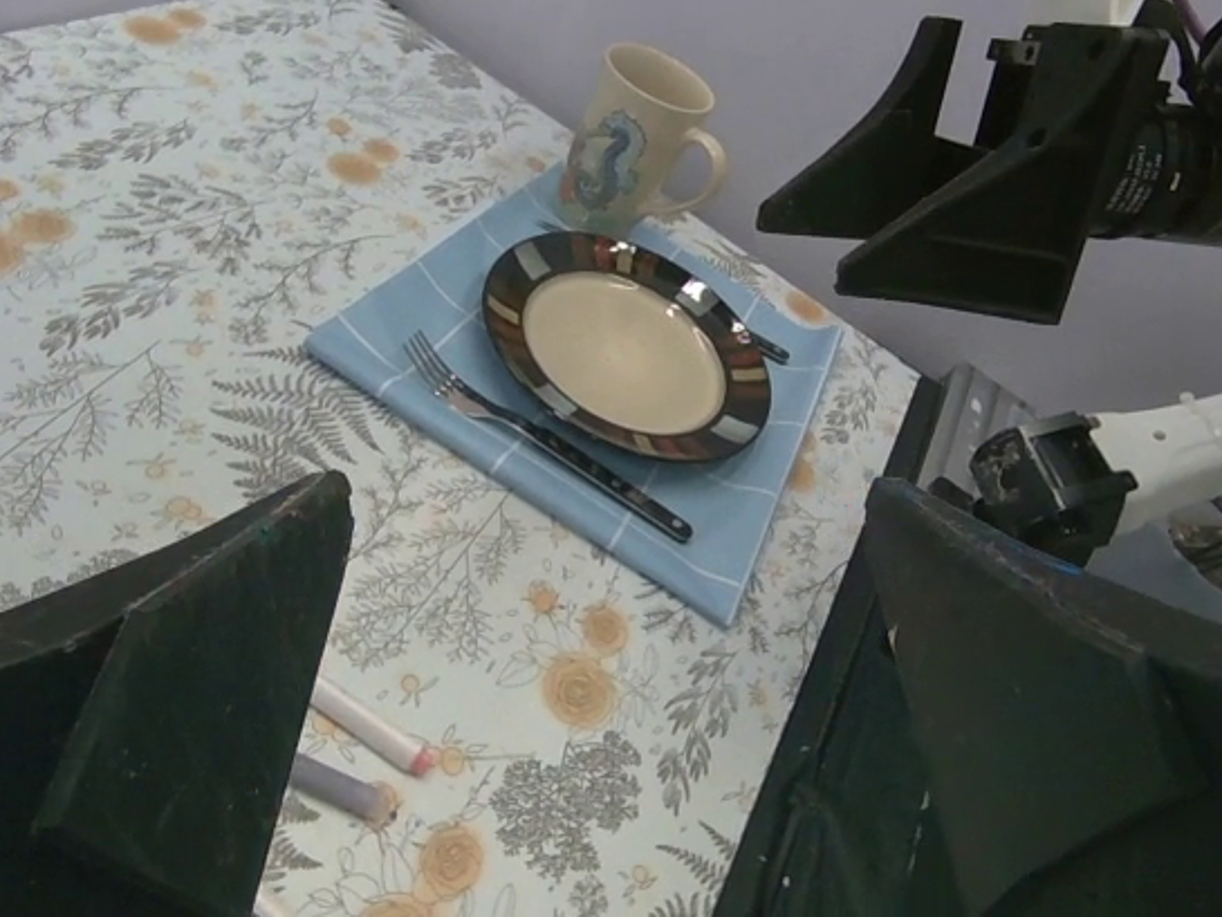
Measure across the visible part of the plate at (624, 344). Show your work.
Actual size: about 22.3 cm
Opposite edges: (488, 275), (768, 416)
Apparent size = sqrt((768 - 488)^2 + (416 - 275)^2) = 313 px
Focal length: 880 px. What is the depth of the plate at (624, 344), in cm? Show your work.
Depth = focal length * actual size / apparent size = 880 * 22.3 / 313 = 62.7 cm
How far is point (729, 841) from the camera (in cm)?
43.4
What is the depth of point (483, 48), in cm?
91.7
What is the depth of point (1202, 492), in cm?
53.3
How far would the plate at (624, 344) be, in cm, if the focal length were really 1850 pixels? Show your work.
Depth = focal length * actual size / apparent size = 1850 * 22.3 / 313 = 131.8 cm
